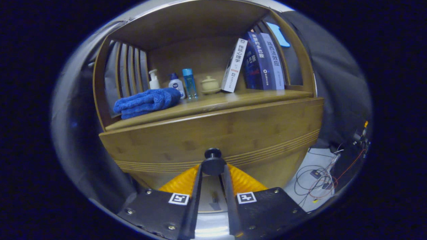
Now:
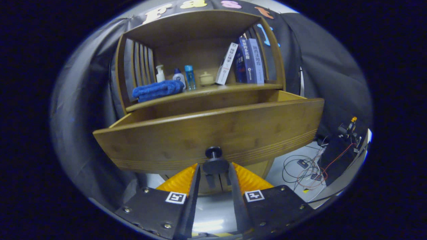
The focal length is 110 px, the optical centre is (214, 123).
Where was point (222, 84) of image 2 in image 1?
[231, 91]
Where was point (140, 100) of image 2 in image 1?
[123, 116]
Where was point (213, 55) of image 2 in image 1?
[218, 56]
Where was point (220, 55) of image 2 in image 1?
[226, 56]
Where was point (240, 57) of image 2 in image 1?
[251, 56]
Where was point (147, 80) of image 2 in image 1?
[138, 88]
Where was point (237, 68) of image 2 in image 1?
[248, 70]
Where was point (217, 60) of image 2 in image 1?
[222, 61]
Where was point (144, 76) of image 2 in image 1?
[134, 84]
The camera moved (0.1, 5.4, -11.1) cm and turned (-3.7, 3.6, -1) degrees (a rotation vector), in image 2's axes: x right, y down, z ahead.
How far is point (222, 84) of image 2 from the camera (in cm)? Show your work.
In image 1: (231, 91)
Lens distortion: too large to triangulate
Depth by eye: about 45.0 cm
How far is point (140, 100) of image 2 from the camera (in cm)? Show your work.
In image 1: (123, 116)
Lens distortion: too large to triangulate
Depth by eye: about 31.8 cm
